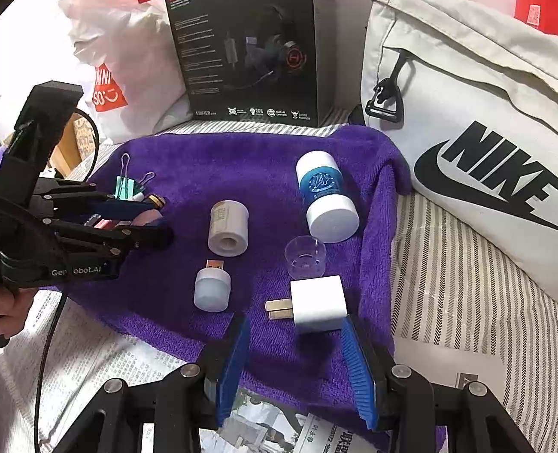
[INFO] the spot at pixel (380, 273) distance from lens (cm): 13.6
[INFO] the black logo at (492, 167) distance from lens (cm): 14.1
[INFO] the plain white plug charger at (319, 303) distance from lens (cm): 13.2
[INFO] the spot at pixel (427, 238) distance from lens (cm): 19.1
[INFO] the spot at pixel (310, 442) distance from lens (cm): 10.6
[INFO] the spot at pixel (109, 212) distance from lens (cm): 19.6
